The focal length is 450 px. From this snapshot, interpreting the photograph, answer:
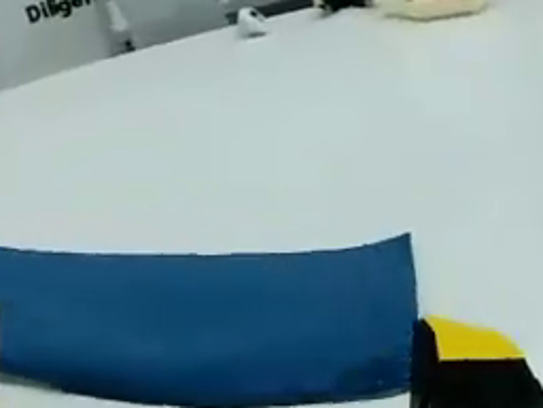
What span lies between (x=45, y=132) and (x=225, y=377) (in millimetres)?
487

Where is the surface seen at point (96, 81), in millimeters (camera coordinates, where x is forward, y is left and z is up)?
(762, 322, 222)

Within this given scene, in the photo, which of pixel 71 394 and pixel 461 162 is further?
pixel 461 162

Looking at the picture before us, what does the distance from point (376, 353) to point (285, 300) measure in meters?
0.054

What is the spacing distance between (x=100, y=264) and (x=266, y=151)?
162 mm

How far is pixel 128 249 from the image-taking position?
269mm

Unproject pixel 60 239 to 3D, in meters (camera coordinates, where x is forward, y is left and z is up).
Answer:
(0.292, 0.146, -0.029)

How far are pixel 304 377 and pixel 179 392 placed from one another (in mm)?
50

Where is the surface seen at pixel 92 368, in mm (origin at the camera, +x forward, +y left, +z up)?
(178, 74, -76)

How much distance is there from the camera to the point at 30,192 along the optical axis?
0.368m

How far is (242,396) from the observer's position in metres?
0.166

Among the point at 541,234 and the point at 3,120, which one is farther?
the point at 3,120

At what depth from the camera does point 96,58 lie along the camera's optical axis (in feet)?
8.104

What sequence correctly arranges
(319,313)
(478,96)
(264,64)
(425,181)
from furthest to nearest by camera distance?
(264,64) → (478,96) → (425,181) → (319,313)

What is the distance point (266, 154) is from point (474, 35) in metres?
0.376

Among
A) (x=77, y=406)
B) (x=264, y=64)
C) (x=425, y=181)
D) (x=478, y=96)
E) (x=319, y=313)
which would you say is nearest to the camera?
(x=77, y=406)

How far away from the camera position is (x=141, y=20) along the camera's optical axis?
1461 mm

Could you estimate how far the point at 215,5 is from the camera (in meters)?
1.646

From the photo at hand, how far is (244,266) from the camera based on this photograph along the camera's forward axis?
236 millimetres

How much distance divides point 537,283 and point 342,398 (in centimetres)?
10.2

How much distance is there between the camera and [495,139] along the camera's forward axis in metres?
0.295

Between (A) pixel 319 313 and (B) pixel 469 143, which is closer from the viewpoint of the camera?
(A) pixel 319 313

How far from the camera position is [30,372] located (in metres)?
0.181
